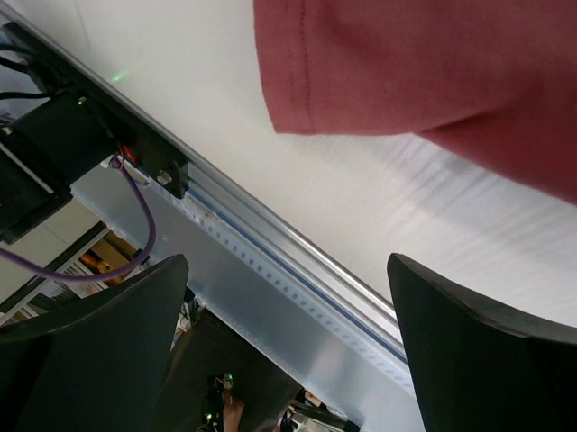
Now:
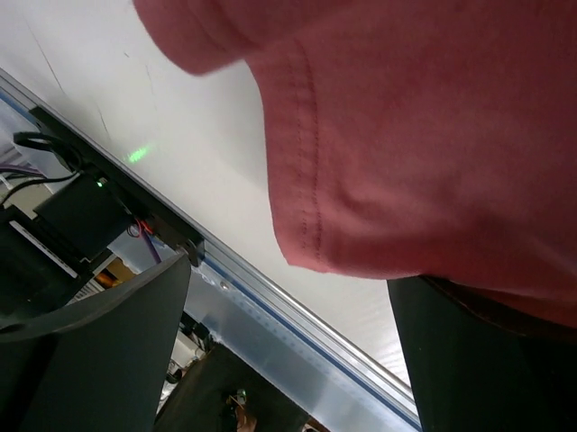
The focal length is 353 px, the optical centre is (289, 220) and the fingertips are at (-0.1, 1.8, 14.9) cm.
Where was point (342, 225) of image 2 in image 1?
[330, 64]
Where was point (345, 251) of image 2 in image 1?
[334, 100]
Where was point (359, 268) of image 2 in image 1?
[350, 121]
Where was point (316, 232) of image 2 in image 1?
[304, 80]
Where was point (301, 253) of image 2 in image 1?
[289, 112]
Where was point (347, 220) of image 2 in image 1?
[335, 56]
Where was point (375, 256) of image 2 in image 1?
[366, 98]
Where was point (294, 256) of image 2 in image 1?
[282, 117]
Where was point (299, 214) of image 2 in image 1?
[287, 59]
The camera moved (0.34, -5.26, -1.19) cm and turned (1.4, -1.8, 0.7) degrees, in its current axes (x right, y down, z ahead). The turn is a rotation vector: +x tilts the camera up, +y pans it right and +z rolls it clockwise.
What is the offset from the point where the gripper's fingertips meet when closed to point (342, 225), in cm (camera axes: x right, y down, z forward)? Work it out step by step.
In image 1: (330, 64)
Lens distortion: small
With the camera's turn undone = (330, 64) rotated by (-1.4, 1.8, -0.7) degrees = (339, 73)
Parallax in y = 73 - 225 = -152 px
Pixels from centre = 73 - 220 = -147 px
Depth = (focal length * move down - pixels from centre * move ahead) / parallax = (353 * (-5.26) - (-147) * (-1.19)) / (-152) = (-1856.78 - 174.93) / (-152) = -2031.71 / (-152) = 13.4 cm
Right of the camera = (x - centre x) * depth / focal length = (342 - 289) * 13.4 / 353 = 2.0 cm
Down from the camera = (y - centre y) * depth / focal length = (225 - 220) * 13.4 / 353 = 0.2 cm
From the fingertips = (right, down, depth) - fingertips = (2.0, 0.2, 13.4) - (-0.1, 1.8, 14.9) = (2.1, -1.6, -1.5) cm
Between the fingers? no
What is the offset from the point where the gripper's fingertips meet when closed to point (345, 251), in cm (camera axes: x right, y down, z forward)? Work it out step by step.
In image 1: (334, 100)
Lens distortion: small
With the camera's turn undone = (334, 100) rotated by (-1.4, 1.8, -0.7) degrees = (343, 108)
Parallax in y = 108 - 251 = -143 px
Pixels from centre = 108 - 220 = -112 px
Depth = (focal length * move down - pixels from centre * move ahead) / parallax = (353 * (-5.26) - (-112) * (-1.19)) / (-143) = (-1856.78 - 133.28) / (-143) = -1990.06 / (-143) = 13.9 cm
Right of the camera = (x - centre x) * depth / focal length = (345 - 289) * 13.9 / 353 = 2.2 cm
Down from the camera = (y - centre y) * depth / focal length = (251 - 220) * 13.9 / 353 = 1.2 cm
From the fingertips = (right, down, depth) - fingertips = (2.2, 1.2, 13.9) - (-0.1, 1.8, 14.9) = (2.3, -0.6, -1.0) cm
Between the fingers? maybe
